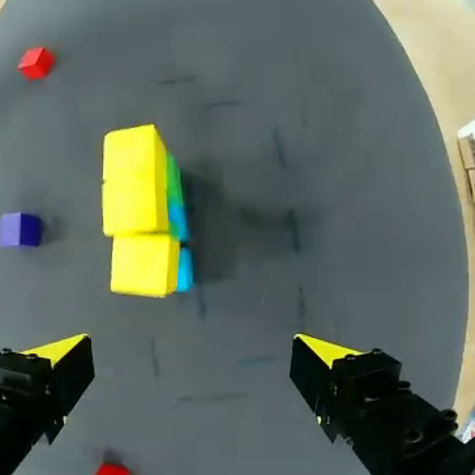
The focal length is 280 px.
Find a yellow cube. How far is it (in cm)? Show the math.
Location: (145, 259)
Opposite edges: (143, 294), (146, 236)
Size in the image = √((146 - 143)² + (294 - 236)²) = 58 px
Physical size ≈ 3.0 cm
Distance = focal length · physical size / size in the image = 280 · 3.0 / 58 = 14.5 cm
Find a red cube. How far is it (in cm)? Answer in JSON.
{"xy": [38, 61], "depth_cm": 23.7}
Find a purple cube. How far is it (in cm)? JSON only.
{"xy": [20, 229], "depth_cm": 21.4}
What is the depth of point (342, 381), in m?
0.066
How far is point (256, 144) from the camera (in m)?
0.229
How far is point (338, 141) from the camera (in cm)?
22.2
